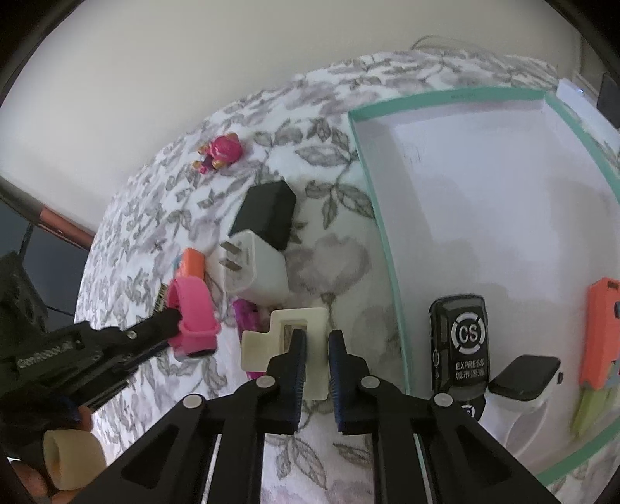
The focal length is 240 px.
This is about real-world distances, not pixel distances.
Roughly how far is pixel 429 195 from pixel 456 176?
0.030 meters

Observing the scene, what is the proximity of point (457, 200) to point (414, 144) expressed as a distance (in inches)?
2.62

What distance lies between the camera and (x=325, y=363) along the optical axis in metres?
0.116

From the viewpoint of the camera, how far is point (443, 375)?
0.096 m

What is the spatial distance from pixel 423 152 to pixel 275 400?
19.7 centimetres

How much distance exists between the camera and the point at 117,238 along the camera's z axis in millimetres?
405

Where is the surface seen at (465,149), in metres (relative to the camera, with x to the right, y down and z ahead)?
(0.125, -0.103, 0.148)

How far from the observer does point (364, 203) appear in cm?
17.4

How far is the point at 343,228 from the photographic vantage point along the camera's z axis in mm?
175

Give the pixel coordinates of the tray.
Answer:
(391, 256)

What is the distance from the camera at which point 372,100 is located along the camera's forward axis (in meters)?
0.208

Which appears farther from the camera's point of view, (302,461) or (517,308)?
(302,461)

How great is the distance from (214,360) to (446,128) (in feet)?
0.952

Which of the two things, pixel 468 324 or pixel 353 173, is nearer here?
pixel 468 324

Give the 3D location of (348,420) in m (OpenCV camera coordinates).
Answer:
(0.011, 0.046, 0.064)

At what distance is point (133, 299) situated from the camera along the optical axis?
28.0 centimetres

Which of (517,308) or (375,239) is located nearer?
(517,308)

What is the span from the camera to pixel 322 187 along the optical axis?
0.640ft
